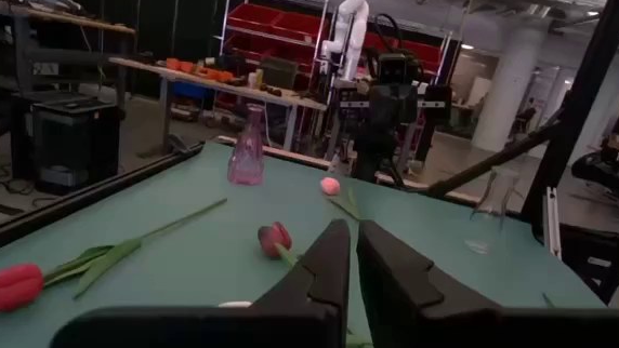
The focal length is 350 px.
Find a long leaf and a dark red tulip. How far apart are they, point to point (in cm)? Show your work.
Long leaf: pixel (131, 244), depth ≈ 39.3 cm
Dark red tulip: pixel (9, 289), depth ≈ 27.4 cm
Offset in the image plane ≈ 3.3 cm
Depth offset = 39.3 − 27.4 = 11.9 cm
Distance = √(offset in the image plane² + depth offset²) = √(3.3² + 11.9²) = 12.3 cm
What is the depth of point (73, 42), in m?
3.49
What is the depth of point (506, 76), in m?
5.04
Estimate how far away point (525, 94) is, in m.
5.08
